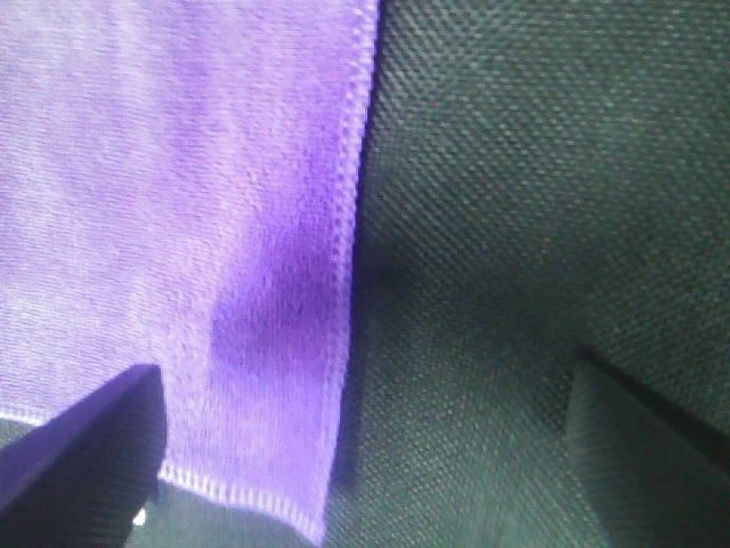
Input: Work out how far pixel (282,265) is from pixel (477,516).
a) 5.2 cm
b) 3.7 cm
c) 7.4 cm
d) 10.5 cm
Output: c
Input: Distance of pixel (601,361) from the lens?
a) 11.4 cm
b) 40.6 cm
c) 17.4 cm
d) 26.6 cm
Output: a
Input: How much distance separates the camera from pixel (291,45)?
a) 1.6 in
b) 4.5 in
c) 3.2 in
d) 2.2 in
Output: b
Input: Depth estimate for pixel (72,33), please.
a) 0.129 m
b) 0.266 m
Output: a
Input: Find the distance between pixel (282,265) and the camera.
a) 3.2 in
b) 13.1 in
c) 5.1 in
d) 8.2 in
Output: c
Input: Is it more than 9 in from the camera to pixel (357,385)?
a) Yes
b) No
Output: b
